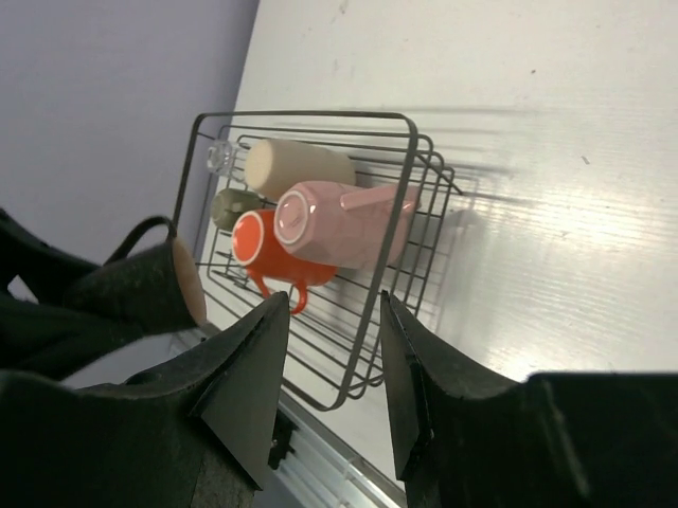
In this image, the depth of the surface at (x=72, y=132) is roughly 63 cm.
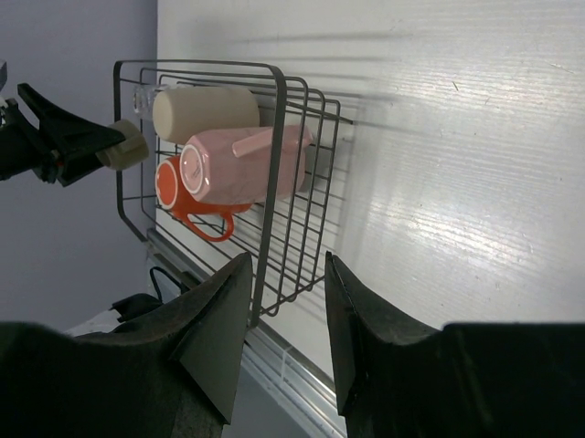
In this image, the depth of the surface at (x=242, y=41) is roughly 48 cm.
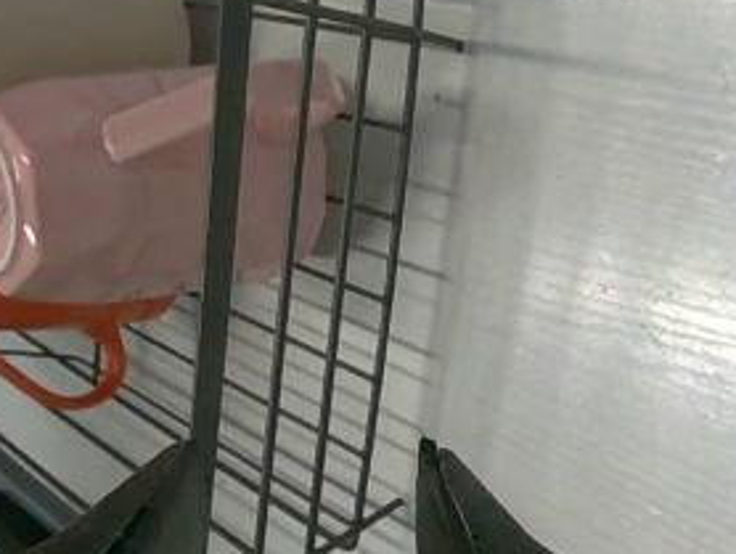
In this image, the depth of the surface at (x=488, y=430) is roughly 37 cm.
